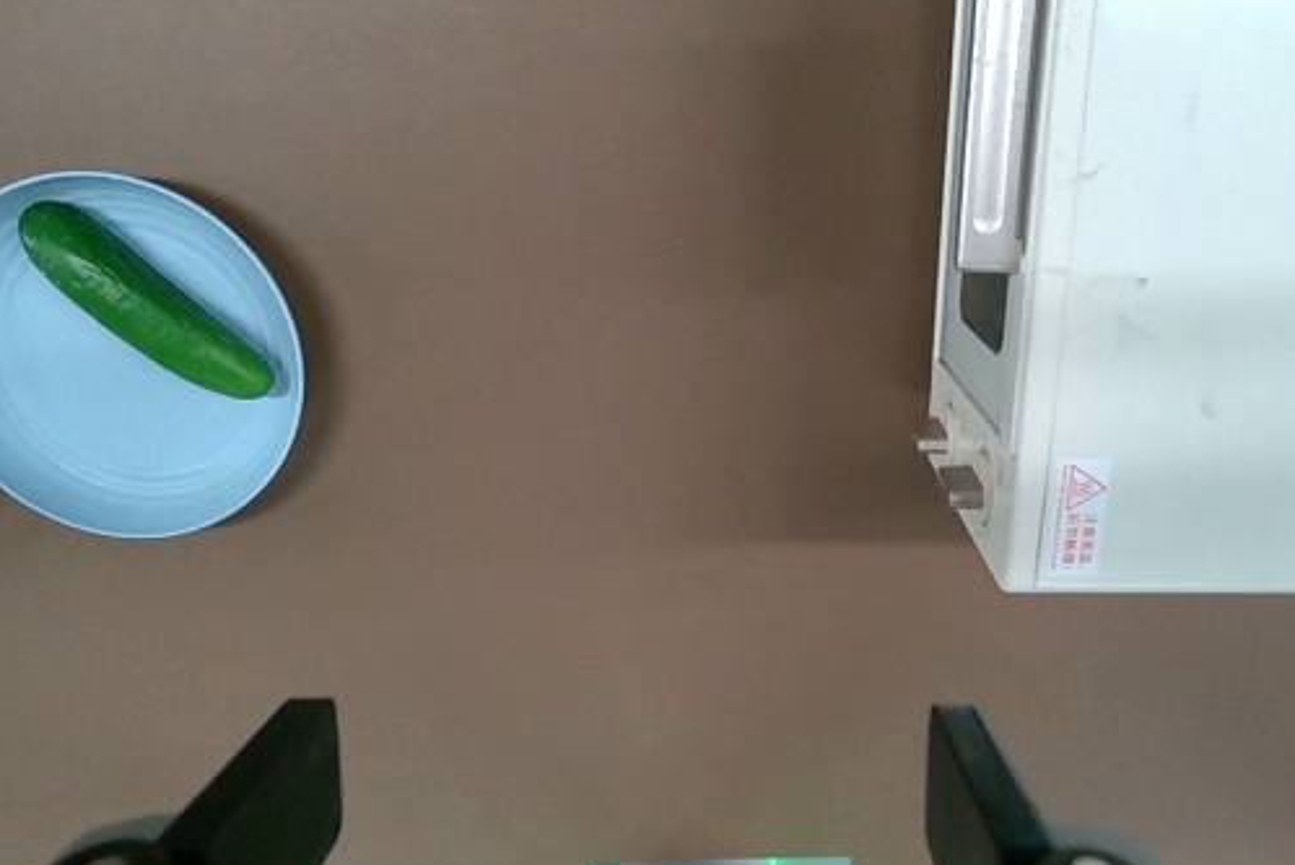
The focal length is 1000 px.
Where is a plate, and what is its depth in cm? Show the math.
Position in the image: (112, 445)
Edges: (110, 175), (110, 533)
Size in the image = 533 - 175 = 358 px
Physical size ≈ 22.5 cm
Depth = focal length · physical size / size in the image = 1000 · 22.5 / 358 = 62.8 cm
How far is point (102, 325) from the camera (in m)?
0.572
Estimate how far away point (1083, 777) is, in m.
0.716
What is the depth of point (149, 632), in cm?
66.6
